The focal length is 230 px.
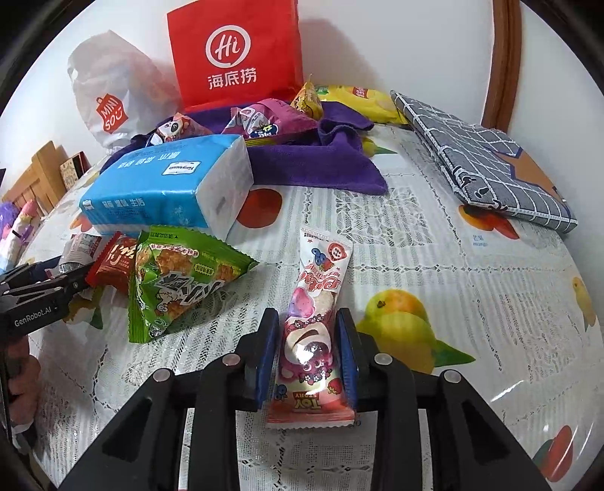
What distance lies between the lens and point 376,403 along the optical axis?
0.200 ft

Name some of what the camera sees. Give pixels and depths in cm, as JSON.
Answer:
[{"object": "pink Toy Story snack packet", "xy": [313, 321], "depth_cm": 10.3}, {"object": "green packet", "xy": [181, 279], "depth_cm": 10.2}, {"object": "folded grey checked cloth", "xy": [483, 158], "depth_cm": 23.3}]

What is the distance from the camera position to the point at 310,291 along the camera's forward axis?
11.3cm

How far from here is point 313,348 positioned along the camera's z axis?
9.5 centimetres

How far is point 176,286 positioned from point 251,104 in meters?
0.355

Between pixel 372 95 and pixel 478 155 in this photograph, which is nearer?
pixel 478 155

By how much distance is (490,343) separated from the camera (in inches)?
4.12

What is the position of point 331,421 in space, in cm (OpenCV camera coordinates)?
(1.1, 7.0, 8.1)

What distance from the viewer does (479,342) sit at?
0.349 ft

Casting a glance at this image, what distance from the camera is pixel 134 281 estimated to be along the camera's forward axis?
0.384ft

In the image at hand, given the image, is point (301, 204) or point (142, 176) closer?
point (142, 176)

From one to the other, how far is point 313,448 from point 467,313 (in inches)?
4.72

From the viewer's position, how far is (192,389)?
62 millimetres

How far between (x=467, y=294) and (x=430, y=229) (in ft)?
0.202

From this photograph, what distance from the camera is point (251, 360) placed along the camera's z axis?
7.6 centimetres

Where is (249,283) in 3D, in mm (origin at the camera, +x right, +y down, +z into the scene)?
(-36, 17, 143)

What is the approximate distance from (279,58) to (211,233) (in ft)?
1.045
